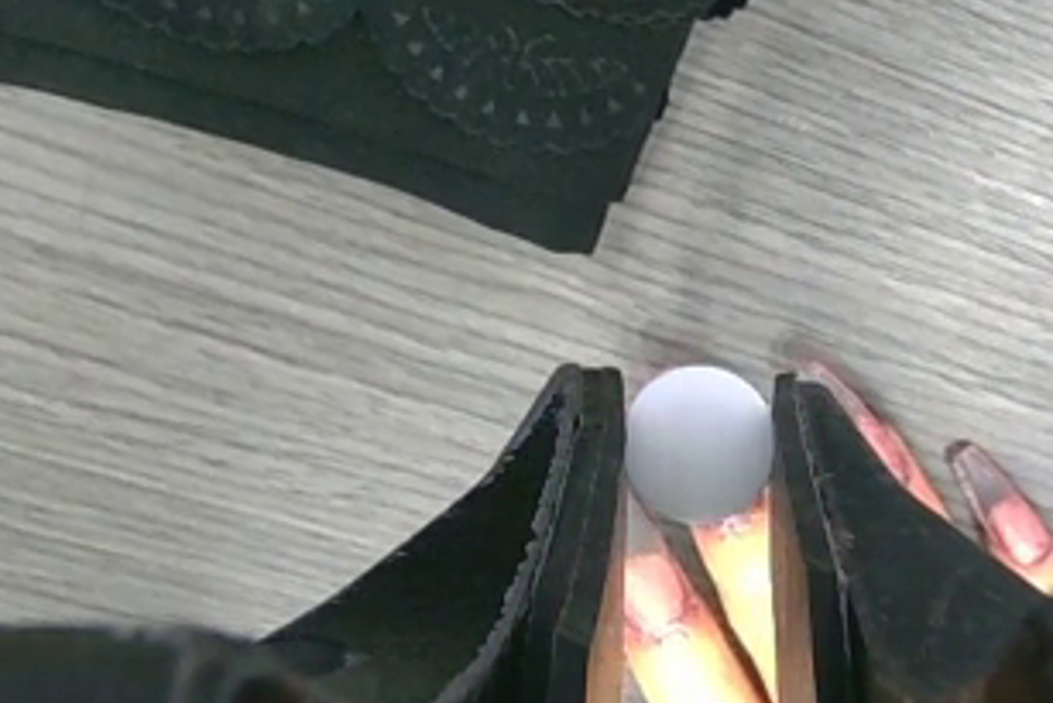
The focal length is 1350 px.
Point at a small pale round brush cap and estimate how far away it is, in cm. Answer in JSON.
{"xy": [701, 437], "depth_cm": 15.2}
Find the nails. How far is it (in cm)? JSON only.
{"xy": [979, 498], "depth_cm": 20.3}
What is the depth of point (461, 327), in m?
0.189
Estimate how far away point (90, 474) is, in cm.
19.2
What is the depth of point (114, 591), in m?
0.200
